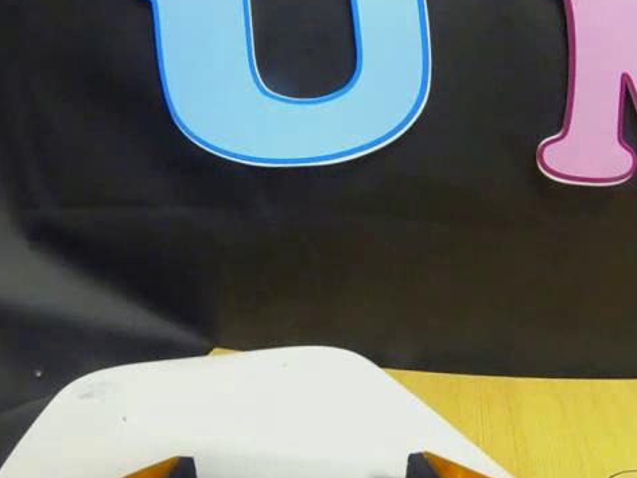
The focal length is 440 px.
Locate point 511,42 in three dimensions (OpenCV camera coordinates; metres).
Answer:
(0.196, -0.232, 0.367)

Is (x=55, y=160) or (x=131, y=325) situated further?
(x=131, y=325)

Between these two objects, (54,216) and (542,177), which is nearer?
(542,177)

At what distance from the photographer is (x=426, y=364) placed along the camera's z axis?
57.7 cm

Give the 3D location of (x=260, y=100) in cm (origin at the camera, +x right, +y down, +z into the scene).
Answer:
(-6.0, -17.1, 44.0)

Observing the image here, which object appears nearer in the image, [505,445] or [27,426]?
[505,445]

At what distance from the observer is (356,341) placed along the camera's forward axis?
580 millimetres

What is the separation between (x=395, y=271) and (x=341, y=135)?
19.5cm

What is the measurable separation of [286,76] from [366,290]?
0.305 meters

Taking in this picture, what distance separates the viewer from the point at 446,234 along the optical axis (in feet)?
1.568

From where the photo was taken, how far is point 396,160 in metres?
0.449

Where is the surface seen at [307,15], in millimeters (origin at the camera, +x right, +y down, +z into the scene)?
(-8, -267, 396)

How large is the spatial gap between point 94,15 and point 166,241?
36.6 cm

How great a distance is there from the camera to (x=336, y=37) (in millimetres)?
401

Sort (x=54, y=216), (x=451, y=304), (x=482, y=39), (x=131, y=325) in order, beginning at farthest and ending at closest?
(x=131, y=325), (x=54, y=216), (x=451, y=304), (x=482, y=39)

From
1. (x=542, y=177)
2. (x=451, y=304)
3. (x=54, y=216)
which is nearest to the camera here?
(x=542, y=177)

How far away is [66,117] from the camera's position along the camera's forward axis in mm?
496

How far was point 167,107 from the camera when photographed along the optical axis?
464mm

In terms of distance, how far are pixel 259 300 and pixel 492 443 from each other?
1.237 ft

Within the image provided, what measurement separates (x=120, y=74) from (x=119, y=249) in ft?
0.931

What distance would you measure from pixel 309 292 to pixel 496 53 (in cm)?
39.7

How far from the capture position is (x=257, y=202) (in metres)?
0.502

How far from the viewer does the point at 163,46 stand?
1.411 ft
